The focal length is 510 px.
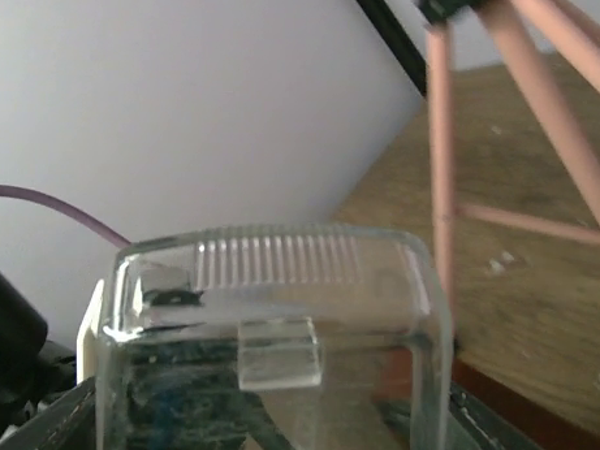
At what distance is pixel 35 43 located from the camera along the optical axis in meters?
0.655

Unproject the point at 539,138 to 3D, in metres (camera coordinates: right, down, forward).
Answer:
(0.283, -0.103, 0.622)

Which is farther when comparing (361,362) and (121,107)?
(121,107)

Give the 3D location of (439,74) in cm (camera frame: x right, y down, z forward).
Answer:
(8.7, -9.5, 32.6)

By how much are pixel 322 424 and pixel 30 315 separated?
274mm

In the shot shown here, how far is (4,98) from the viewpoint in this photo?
0.644 metres

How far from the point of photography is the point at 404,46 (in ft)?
3.022

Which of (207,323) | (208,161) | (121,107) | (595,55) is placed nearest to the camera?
(207,323)

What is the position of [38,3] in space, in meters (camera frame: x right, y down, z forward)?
(-0.350, -0.298, 0.651)

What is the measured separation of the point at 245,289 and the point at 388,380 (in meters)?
0.023

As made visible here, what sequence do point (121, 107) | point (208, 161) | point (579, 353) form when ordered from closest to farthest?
point (579, 353) → point (121, 107) → point (208, 161)

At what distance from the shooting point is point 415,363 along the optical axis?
6.9 cm

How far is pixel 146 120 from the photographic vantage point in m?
0.739

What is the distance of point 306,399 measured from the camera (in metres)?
0.067

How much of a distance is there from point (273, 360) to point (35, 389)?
0.915ft

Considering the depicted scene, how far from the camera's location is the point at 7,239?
66.2 centimetres

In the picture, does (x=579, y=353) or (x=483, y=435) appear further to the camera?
(x=579, y=353)

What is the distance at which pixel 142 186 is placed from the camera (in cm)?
74.7

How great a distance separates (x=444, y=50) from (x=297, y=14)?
0.586 meters

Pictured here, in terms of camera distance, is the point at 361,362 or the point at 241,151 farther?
the point at 241,151

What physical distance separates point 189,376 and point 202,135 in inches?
29.44

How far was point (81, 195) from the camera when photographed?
70.6cm
